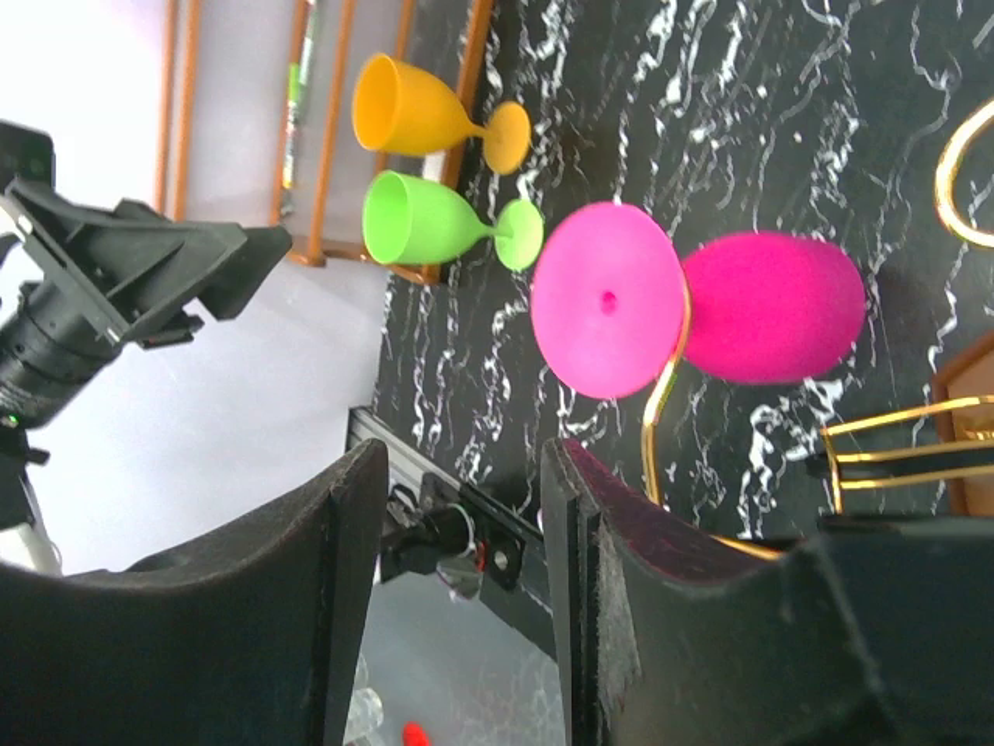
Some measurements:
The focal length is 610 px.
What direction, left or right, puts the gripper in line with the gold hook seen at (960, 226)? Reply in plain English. Should be right.
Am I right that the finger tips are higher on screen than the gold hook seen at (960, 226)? No.
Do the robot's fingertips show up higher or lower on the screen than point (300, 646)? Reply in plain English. The robot's fingertips are higher in the photo.
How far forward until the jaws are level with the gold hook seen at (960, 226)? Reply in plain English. 8.3 inches or so.
